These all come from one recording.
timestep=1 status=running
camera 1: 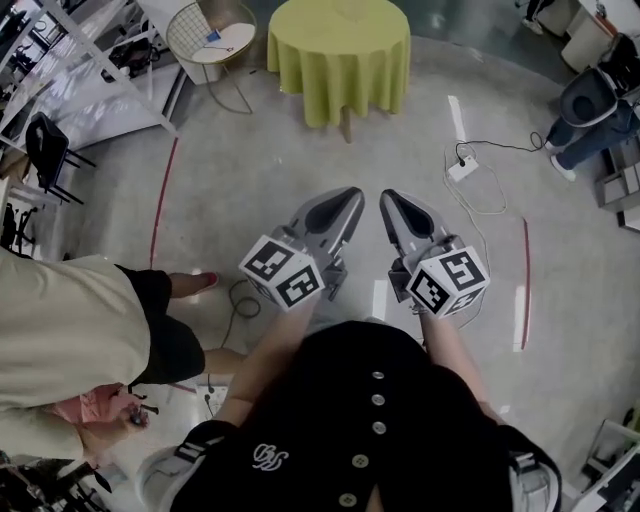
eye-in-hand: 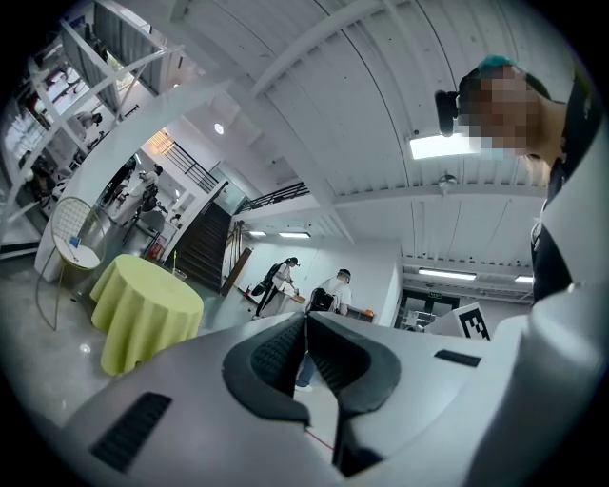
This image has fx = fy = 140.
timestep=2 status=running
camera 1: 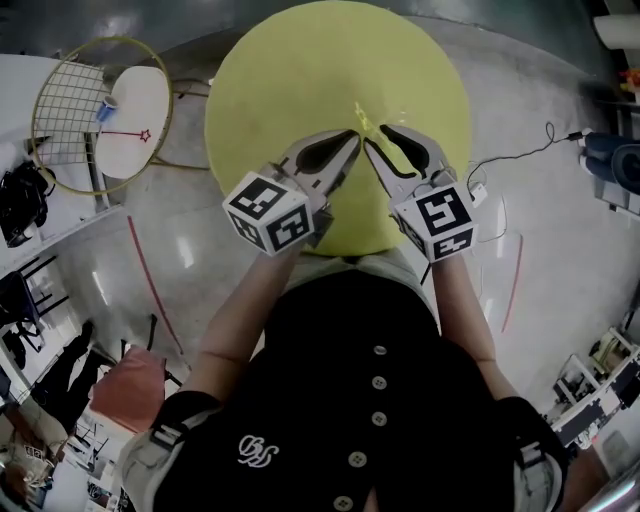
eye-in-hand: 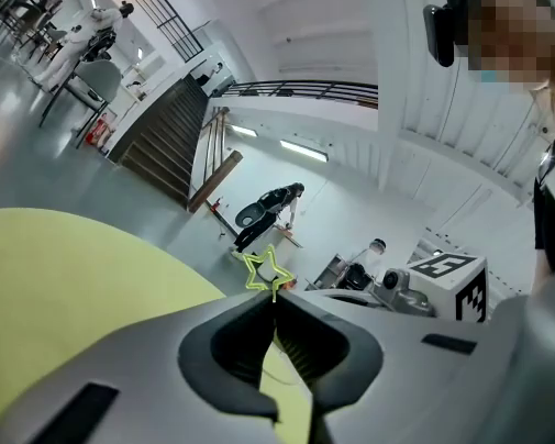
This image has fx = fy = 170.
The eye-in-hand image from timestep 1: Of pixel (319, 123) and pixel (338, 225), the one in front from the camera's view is pixel (319, 123).
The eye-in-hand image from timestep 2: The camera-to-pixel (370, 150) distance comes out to 2.24 meters.
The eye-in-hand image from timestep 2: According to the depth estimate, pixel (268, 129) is 3.80 meters from the camera.
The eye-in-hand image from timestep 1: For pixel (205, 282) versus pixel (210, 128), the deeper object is pixel (210, 128).
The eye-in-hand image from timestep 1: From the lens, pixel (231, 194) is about 7.86 meters away.
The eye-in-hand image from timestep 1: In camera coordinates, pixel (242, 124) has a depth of 5.20 meters.
